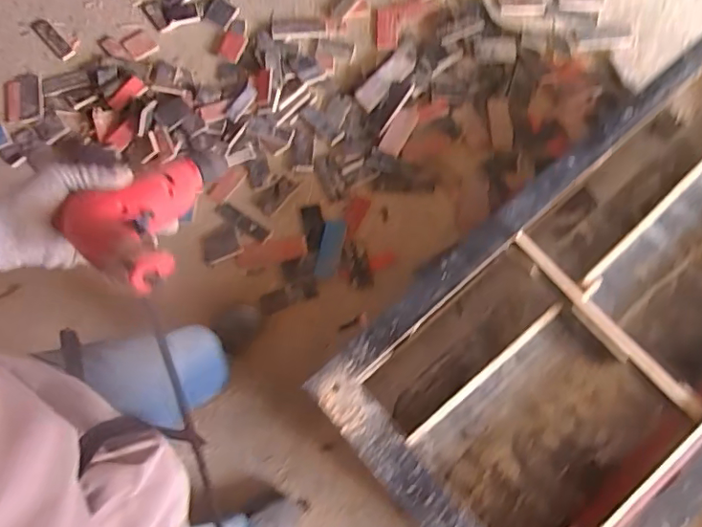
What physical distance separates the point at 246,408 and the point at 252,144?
0.833 meters

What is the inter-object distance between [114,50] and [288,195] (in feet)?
2.737

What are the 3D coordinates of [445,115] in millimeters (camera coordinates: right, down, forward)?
(306, -482, 1738)

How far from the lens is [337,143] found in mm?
1734

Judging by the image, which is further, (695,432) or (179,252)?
(179,252)

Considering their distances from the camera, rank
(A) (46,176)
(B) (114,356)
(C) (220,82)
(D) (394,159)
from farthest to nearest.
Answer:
(C) (220,82), (D) (394,159), (B) (114,356), (A) (46,176)

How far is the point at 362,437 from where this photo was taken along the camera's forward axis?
106.2 centimetres

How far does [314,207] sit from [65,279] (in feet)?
2.660

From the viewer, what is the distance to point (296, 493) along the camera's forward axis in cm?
142.4

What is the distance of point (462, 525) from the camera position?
1.004 meters

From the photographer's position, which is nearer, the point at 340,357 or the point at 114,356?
the point at 114,356

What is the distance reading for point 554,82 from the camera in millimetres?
1759

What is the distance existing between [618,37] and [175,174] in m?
1.818

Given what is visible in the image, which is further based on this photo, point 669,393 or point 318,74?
point 318,74

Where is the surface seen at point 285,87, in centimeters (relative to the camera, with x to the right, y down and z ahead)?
(-21.6, -58.1, 176.7)

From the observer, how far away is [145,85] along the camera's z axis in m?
1.778

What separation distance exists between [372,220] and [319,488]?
782 millimetres

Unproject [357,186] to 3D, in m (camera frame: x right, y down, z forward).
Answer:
(0.020, -0.246, 1.721)

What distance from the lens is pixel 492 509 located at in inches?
45.87

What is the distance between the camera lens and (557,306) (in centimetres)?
119.1

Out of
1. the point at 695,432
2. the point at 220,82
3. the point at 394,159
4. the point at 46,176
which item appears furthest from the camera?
the point at 220,82

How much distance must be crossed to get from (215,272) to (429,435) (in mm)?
843

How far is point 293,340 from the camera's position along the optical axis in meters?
1.583
